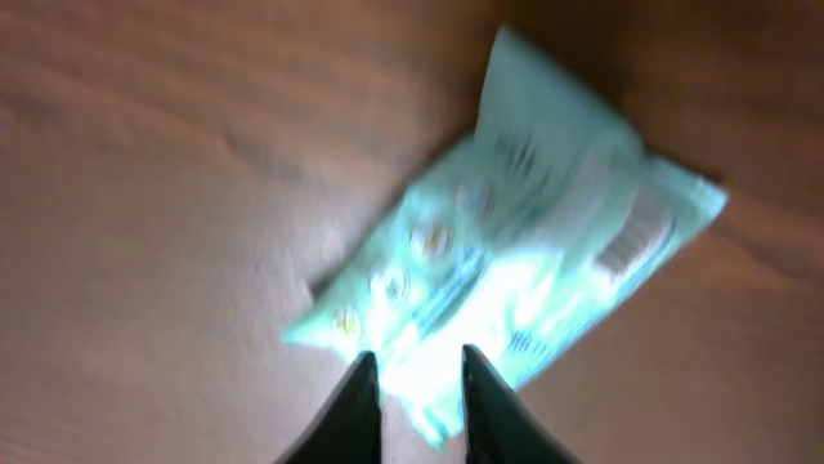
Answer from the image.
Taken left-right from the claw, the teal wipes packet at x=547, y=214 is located 4.2 cm right.
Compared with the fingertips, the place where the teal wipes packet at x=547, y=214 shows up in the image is higher.
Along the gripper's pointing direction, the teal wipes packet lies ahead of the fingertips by 4.6 cm.
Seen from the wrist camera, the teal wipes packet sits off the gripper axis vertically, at 2.3 cm up.
